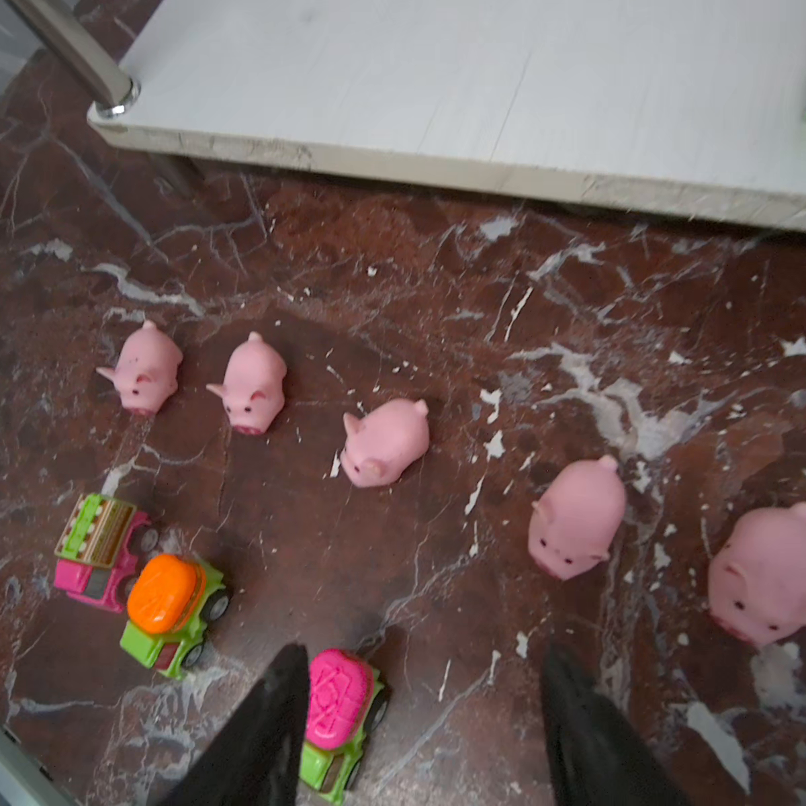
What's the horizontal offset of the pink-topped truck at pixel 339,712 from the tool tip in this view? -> left: 2.8 cm
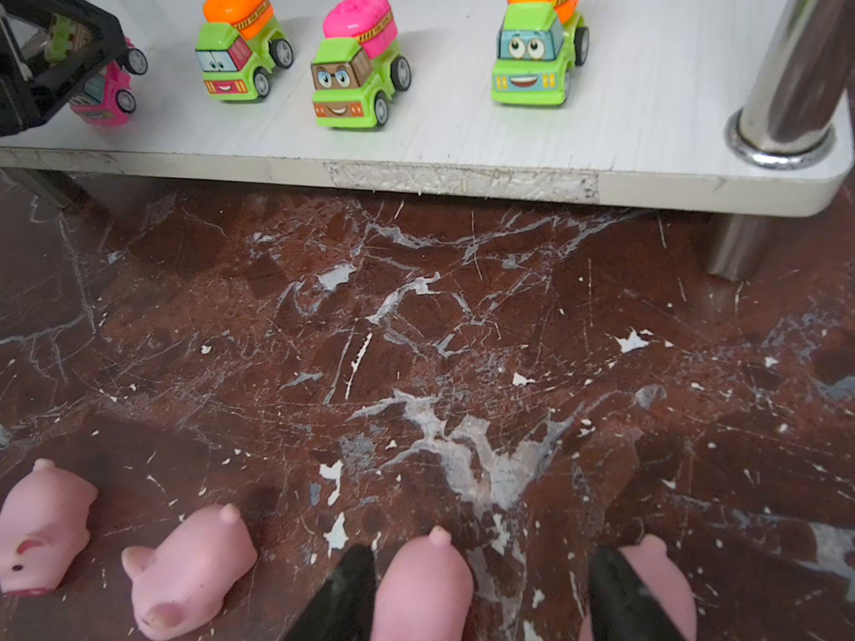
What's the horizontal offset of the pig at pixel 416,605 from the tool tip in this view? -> left: 1.7 cm
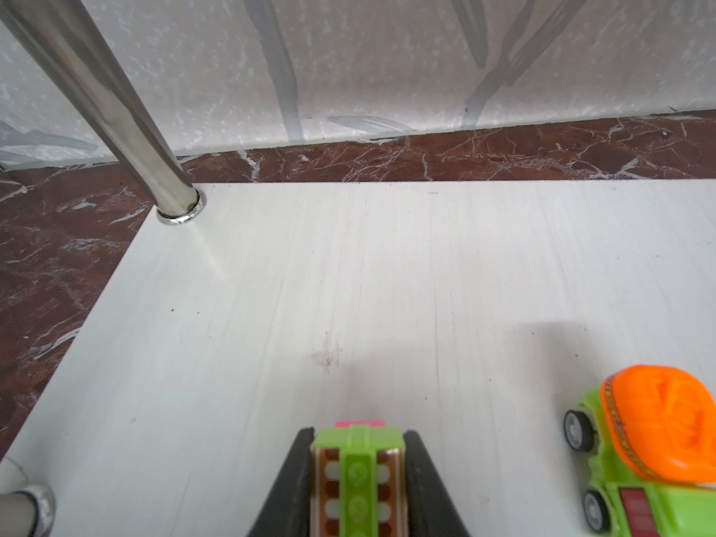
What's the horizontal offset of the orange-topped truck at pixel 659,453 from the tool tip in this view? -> right: 8.0 cm
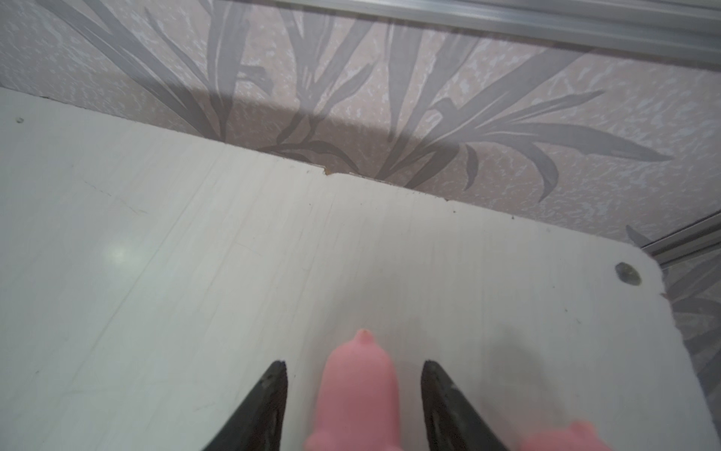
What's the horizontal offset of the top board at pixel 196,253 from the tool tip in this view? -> left: 8.0 cm
